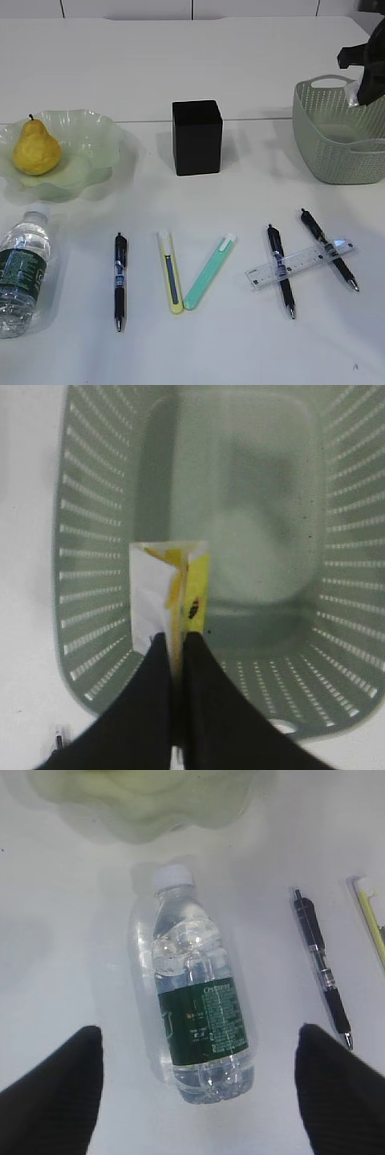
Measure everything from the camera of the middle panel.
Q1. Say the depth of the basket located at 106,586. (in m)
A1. roughly 0.238m

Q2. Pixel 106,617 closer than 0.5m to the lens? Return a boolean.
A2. true

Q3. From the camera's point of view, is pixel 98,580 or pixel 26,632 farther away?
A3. pixel 26,632

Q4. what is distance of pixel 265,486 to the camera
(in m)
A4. roughly 0.257m

